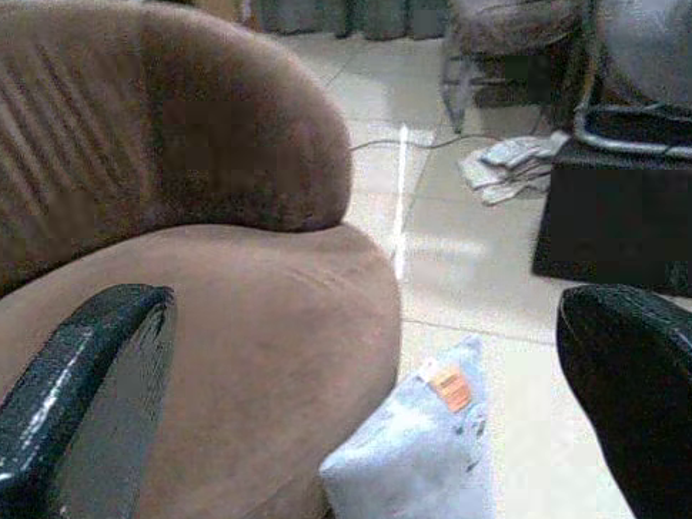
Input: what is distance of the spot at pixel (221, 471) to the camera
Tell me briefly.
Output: The depth is 0.567 m.
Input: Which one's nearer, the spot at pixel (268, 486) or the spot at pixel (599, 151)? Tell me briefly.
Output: Should be the spot at pixel (268, 486).
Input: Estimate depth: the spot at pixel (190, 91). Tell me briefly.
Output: Looks like 0.866 m.
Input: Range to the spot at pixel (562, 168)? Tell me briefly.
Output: Around 1.217 m.
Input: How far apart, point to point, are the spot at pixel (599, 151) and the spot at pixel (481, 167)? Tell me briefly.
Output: They're about 0.564 m apart.
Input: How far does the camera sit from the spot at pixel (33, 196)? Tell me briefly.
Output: It's roughly 0.821 m from the lens.
